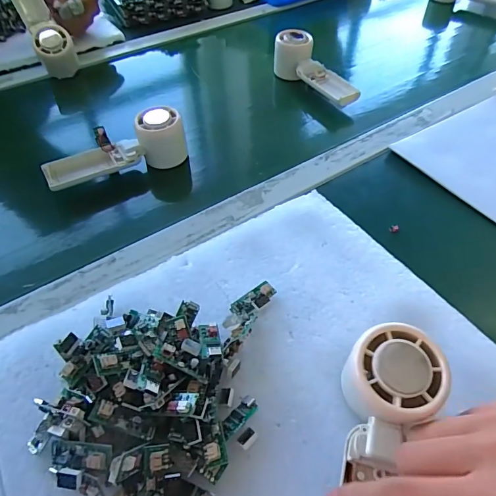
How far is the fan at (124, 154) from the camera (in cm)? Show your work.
Edges: (41, 165), (185, 137)
True span ≈ 17.3 cm
Apparent span = √((185 − 41)² + (165 − 137)²) = 147 px
Focal length ≈ 380 px
Distance from the camera = focal length × true span / apparent span = 380 × 17.3 / 147 = 44.7 cm
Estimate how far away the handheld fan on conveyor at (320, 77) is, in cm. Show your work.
Edges: (277, 33), (342, 108)
True span ≈ 14.4 cm
Apparent span = √((342 − 277)² + (108 − 33)²) = 99 px
Distance from the camera = focal length × true span / apparent span = 380 × 14.4 / 99 = 55.3 cm
